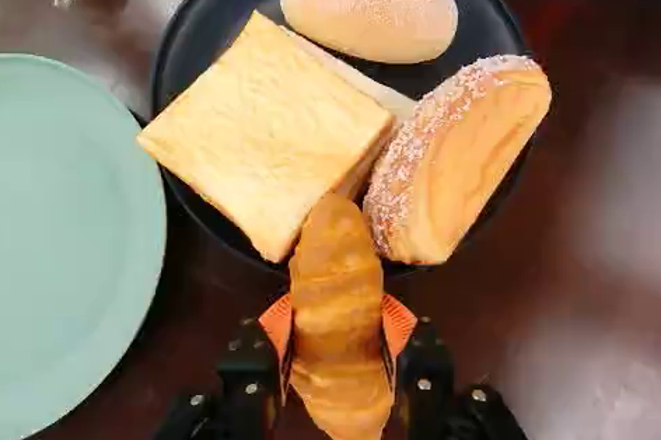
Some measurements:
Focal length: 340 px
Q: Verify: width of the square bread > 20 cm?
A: no
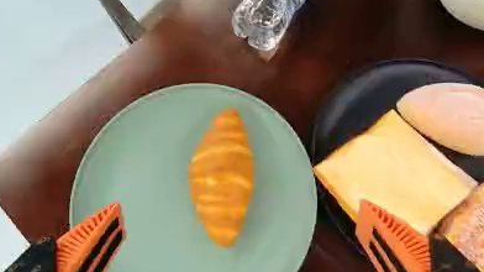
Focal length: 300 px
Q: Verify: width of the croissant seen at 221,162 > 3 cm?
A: yes
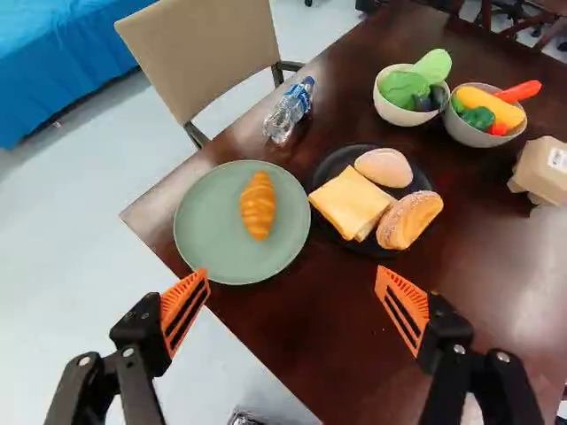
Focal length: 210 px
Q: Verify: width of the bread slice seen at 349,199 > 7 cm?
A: yes
